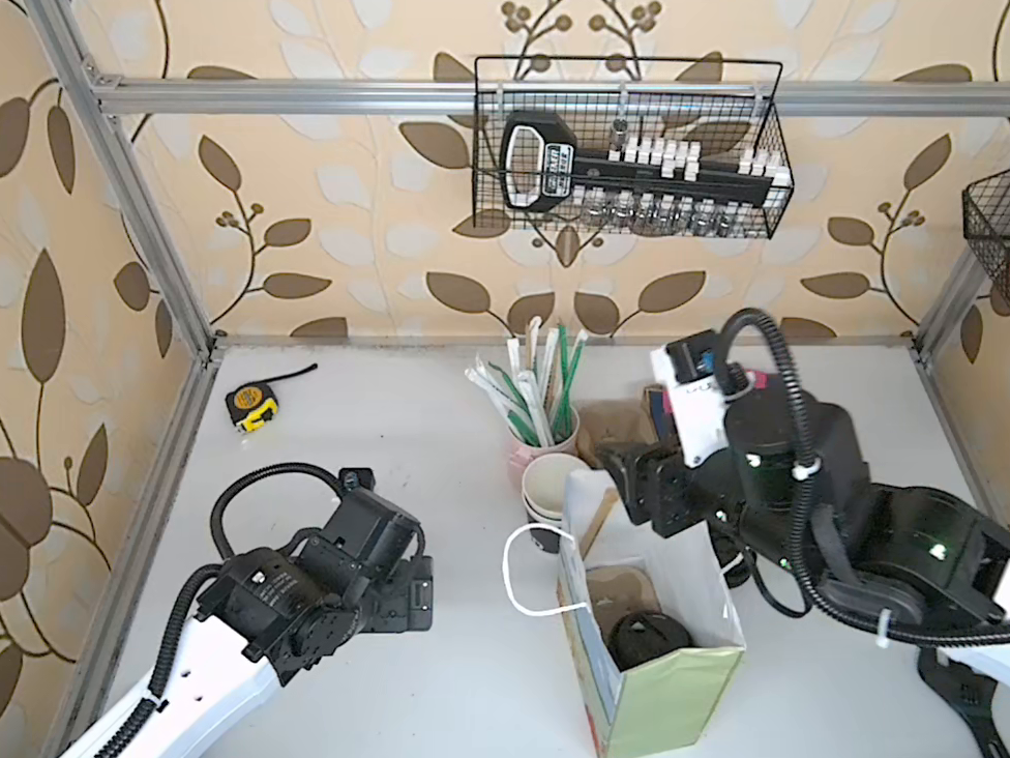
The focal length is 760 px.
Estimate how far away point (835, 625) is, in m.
0.444
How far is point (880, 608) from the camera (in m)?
0.429
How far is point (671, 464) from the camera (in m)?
0.550
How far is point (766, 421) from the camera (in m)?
0.450
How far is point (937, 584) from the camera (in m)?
0.416
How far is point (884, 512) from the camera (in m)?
0.471
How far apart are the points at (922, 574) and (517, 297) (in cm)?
86.0
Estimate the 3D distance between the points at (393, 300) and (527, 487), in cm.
45.4
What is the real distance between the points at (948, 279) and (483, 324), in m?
0.720
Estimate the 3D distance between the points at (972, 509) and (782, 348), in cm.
16.1
